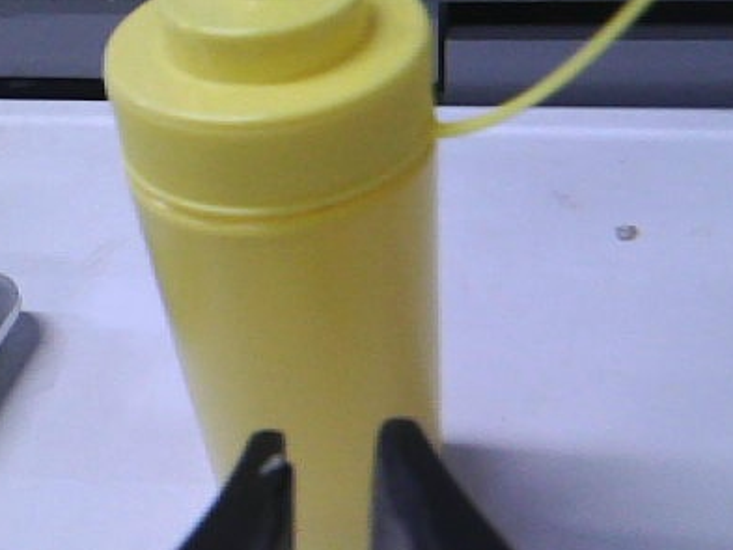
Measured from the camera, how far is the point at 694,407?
305 millimetres

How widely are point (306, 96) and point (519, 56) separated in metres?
0.31

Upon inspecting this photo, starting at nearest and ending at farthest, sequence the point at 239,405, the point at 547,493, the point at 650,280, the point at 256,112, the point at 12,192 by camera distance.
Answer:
1. the point at 256,112
2. the point at 239,405
3. the point at 547,493
4. the point at 650,280
5. the point at 12,192

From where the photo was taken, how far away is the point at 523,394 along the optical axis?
314 millimetres

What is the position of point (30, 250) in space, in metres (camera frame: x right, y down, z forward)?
(-0.144, -0.010, 0.390)

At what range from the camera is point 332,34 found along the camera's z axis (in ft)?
0.49

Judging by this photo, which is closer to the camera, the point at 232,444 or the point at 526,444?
the point at 232,444

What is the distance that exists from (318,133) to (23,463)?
0.700 ft

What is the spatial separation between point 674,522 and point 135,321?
20.2 centimetres

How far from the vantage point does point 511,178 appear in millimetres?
402

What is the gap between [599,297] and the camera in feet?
1.13

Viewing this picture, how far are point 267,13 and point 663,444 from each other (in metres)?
0.21

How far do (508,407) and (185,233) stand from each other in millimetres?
182

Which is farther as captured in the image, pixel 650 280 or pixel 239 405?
pixel 650 280

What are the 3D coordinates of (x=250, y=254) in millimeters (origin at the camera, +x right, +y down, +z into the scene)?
(-19, -3, 150)

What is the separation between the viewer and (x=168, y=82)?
0.485 feet

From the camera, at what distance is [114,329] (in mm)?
350

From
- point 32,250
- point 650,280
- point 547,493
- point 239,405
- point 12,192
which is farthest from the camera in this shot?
point 12,192

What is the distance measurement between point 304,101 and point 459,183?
0.26 m

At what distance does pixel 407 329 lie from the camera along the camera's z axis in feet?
0.58

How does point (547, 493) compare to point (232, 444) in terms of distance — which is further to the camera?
point (547, 493)

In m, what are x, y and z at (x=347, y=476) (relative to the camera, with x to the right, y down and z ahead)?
(-0.004, 0.044, 0.201)

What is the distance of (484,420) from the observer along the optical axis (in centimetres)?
30.6
